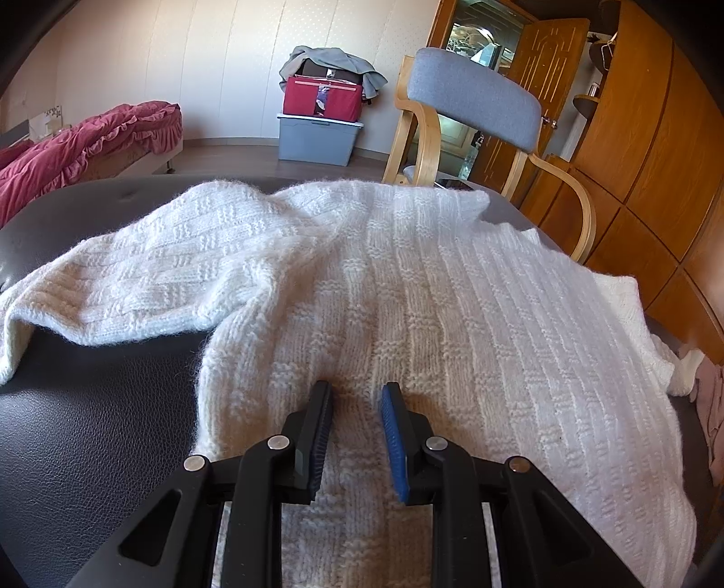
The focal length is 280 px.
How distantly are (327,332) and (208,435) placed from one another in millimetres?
71

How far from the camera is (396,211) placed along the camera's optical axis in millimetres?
211

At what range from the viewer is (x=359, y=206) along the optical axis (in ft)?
0.666

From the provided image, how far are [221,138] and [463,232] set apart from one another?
247.7 cm

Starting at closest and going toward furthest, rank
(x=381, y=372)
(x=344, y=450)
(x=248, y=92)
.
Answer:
(x=344, y=450) < (x=381, y=372) < (x=248, y=92)

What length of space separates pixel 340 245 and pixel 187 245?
97 millimetres

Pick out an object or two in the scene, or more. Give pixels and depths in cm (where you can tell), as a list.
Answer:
- black desk [89, 429]
- grey chair [471, 103]: 58.9 cm
- white knit sweater [407, 290]: 16.4 cm

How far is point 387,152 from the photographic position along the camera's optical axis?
209.3 centimetres

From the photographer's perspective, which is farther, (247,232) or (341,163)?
(341,163)

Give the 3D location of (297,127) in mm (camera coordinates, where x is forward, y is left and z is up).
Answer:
(1543, 404, 1282)

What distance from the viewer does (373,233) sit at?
19.3 centimetres

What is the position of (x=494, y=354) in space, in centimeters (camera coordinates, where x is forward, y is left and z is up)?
(14.3, -7.9, -2.2)

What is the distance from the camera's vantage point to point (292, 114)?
57.52 inches

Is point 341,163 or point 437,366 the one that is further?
point 341,163

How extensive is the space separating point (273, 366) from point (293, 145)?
2.021 meters

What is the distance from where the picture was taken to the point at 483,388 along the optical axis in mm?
127

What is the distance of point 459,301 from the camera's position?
0.168 m

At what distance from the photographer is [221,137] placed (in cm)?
180.3
